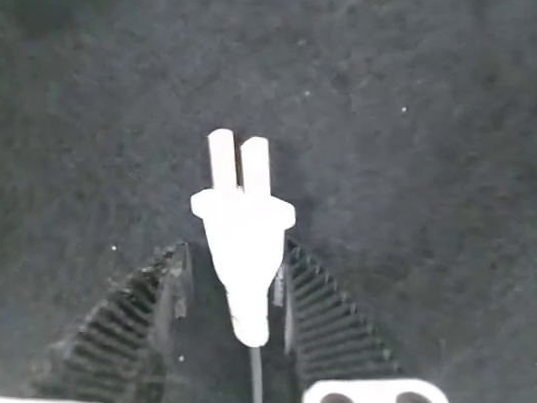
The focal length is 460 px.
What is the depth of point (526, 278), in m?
0.128
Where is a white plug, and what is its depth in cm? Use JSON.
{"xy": [246, 221], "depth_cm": 10.0}
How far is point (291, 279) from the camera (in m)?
0.105
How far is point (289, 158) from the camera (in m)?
0.111
